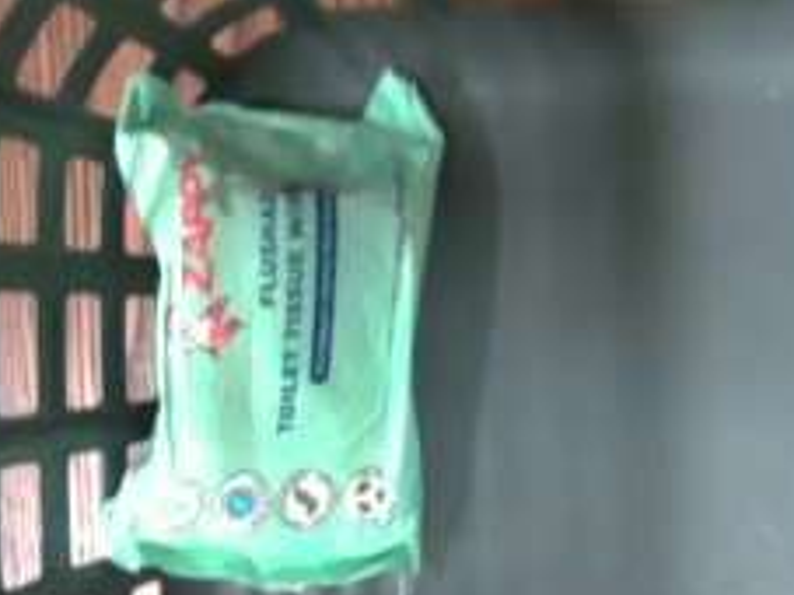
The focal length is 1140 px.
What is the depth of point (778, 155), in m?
0.269
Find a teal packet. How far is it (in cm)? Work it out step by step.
Location: (274, 488)
Endpoints: (267, 586), (280, 114)
Span in pixels = √((280 - 267)² + (586 - 114)²) = 472 px
True span ≈ 10.6 cm
Distance = focal length × true span / span in pixels = 1140 × 10.6 / 472 = 25.6 cm
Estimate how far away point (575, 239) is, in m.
0.278
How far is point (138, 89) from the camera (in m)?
0.246
